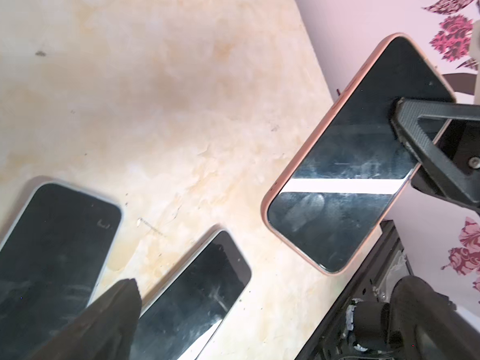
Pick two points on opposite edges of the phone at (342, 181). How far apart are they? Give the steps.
Actual size ≈ 14.7 cm
Opposite edges: (293, 247), (430, 65)
Size in the image = √((430 − 293)² + (247 − 65)²) = 228 px
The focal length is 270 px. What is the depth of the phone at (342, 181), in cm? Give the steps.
Depth = focal length × actual size ÷ size in the image = 270 × 14.7 ÷ 228 = 17.4 cm
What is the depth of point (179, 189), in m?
0.323
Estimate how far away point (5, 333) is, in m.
0.188
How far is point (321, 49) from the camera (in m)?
0.765
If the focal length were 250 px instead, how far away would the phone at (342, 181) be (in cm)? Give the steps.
Depth = focal length × actual size ÷ size in the image = 250 × 14.7 ÷ 228 = 16.1 cm
